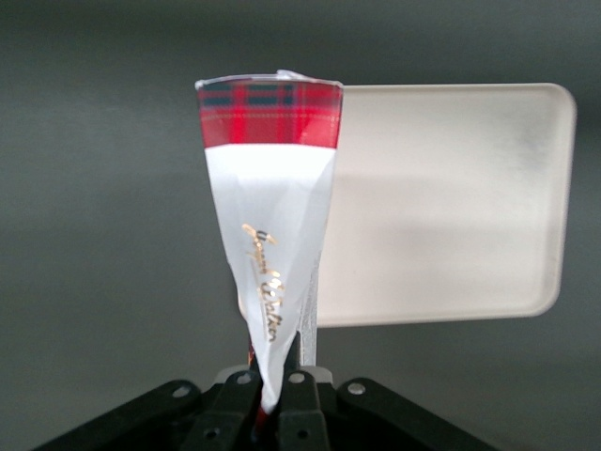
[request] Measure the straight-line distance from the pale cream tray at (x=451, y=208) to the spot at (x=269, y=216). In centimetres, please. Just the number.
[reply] 35
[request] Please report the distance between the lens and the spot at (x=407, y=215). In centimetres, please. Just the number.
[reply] 42
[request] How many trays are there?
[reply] One
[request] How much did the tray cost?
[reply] Can't tell from the photo
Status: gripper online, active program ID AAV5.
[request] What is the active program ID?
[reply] The active program ID is AAV5.
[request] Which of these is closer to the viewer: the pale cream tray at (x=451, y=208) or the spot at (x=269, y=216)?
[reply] spot at (x=269, y=216)
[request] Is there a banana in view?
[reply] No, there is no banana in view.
